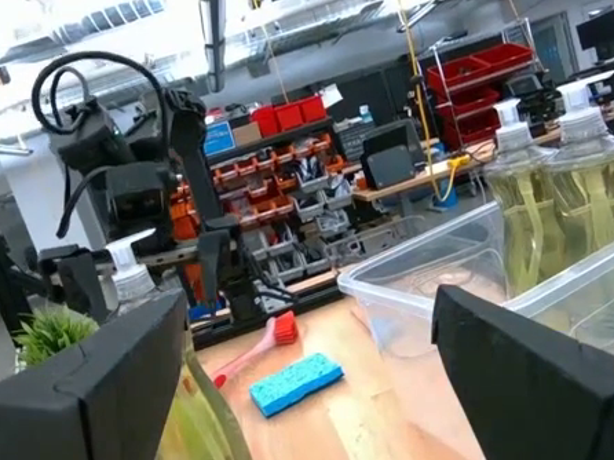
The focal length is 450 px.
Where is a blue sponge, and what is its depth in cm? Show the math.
Position in the image: (280, 390)
Edges: (254, 403), (334, 363)
Size in pixels = sqrt((334 - 254)^2 + (403 - 363)^2) = 89 px
True size: about 10.5 cm
Distance = focal length * true size / size in pixels = 450 * 10.5 / 89 = 53.1 cm
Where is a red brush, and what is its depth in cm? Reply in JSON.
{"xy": [280, 335], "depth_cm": 66.9}
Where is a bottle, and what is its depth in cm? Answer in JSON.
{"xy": [515, 170], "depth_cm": 39.2}
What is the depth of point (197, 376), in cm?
34.1
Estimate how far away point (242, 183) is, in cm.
250.2
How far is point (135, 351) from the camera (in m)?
0.074
